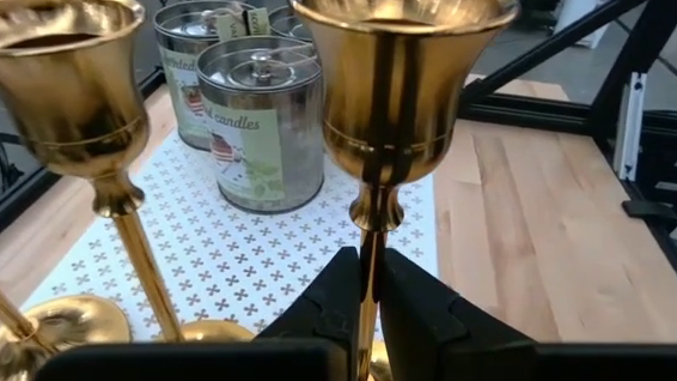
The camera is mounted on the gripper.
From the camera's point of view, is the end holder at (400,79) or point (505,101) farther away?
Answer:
point (505,101)
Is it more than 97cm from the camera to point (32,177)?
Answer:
nope
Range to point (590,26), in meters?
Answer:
0.524
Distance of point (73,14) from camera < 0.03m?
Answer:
nope
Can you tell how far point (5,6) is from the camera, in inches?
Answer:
2.7
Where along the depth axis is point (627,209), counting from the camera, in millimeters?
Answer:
489
